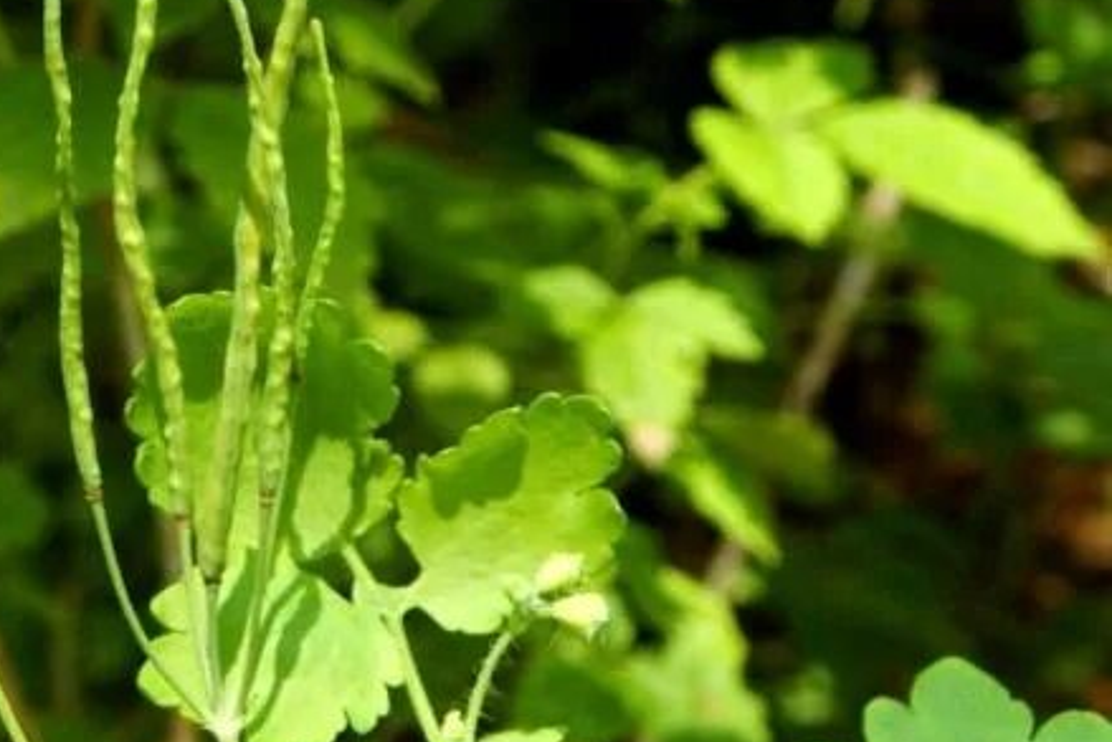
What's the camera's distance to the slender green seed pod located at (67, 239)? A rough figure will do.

The slender green seed pod located at (67, 239) lies at roughly 32 cm from the camera.

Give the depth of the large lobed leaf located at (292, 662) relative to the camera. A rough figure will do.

The large lobed leaf located at (292, 662) appears at a camera distance of 36 cm.

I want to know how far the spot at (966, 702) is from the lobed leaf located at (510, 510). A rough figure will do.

Measured in 3D, the distance from the spot at (966, 702) to the lobed leaf located at (510, 510) is 5 cm.

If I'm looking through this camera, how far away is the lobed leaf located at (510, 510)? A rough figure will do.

In camera coordinates, the lobed leaf located at (510, 510) has a depth of 37 cm.

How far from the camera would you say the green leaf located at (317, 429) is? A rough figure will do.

Relative to the camera, the green leaf located at (317, 429) sits at a depth of 36 cm.

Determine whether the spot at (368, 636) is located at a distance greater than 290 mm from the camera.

Yes.

